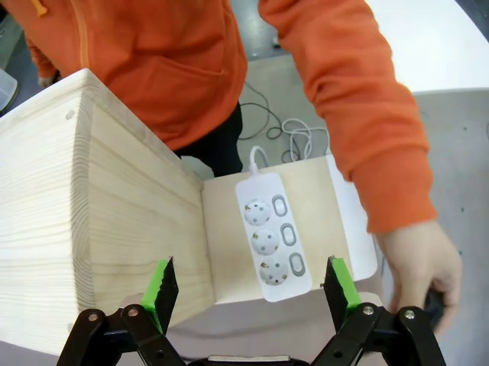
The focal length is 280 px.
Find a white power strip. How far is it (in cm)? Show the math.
Location: (276, 245)
Opposite edges: (254, 174), (290, 297)
Size in pixels = √((290 - 254)² + (297 - 174)²) = 128 px
Actual size ≈ 17.8 cm
Distance = focal length · actual size / size in pixels = 280 · 17.8 / 128 = 38.9 cm
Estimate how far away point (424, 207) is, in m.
0.188
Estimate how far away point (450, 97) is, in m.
1.357
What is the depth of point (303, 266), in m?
0.349
